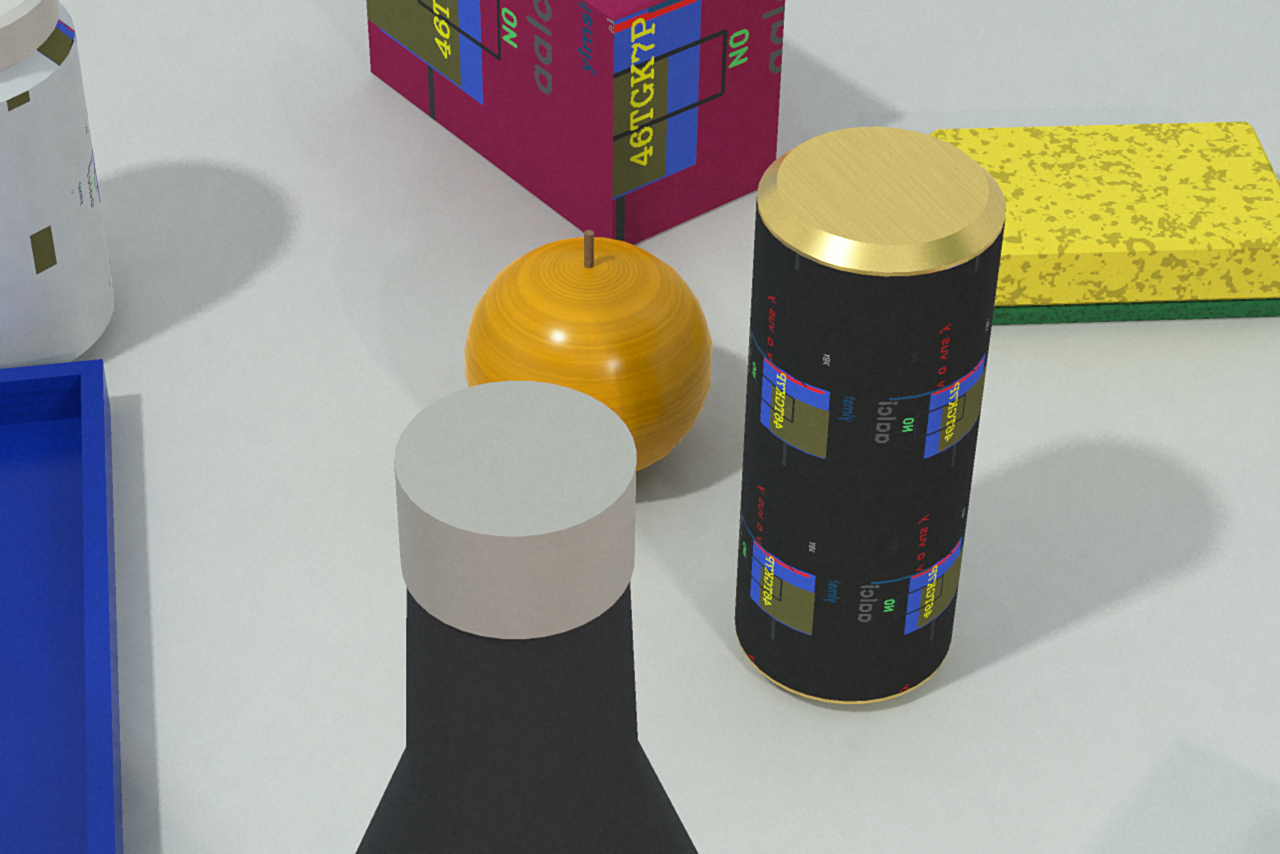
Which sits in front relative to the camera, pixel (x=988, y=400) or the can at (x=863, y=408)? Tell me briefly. The can at (x=863, y=408).
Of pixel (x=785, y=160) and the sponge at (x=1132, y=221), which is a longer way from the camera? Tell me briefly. It would be the sponge at (x=1132, y=221).
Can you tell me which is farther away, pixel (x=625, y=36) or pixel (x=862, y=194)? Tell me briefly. It would be pixel (x=625, y=36).
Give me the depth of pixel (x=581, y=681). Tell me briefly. Looks like 31.8 cm.
